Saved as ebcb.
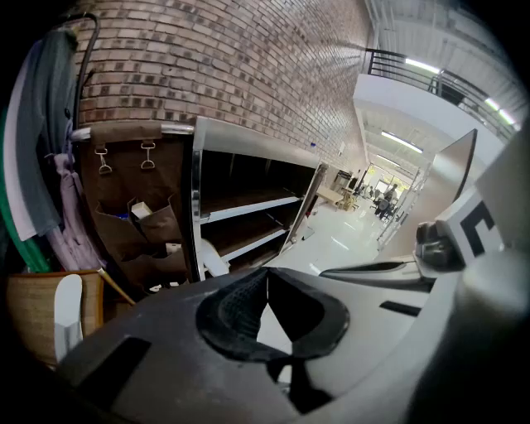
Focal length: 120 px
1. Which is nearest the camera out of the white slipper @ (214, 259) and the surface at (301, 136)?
white slipper @ (214, 259)
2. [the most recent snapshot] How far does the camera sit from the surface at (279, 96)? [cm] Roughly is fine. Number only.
81
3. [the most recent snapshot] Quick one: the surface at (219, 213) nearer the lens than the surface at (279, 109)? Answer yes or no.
yes
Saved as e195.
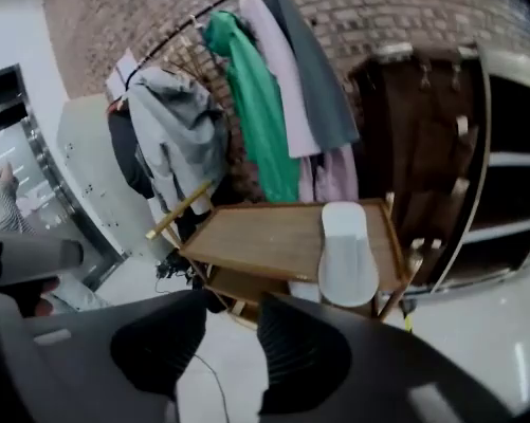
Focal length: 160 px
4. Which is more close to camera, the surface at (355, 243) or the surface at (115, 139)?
surface at (355, 243)
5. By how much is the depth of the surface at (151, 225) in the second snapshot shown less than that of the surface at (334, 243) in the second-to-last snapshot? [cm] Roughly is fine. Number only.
81
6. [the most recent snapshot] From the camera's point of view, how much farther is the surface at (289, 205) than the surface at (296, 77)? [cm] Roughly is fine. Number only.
22
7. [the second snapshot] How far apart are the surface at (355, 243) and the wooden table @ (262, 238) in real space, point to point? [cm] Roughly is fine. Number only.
25
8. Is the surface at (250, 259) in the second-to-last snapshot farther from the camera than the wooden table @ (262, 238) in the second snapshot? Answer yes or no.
yes
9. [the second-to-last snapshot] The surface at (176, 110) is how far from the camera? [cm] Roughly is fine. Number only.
47
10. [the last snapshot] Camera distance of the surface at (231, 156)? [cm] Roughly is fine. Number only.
99
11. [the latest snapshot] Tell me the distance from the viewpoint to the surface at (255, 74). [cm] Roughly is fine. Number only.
38
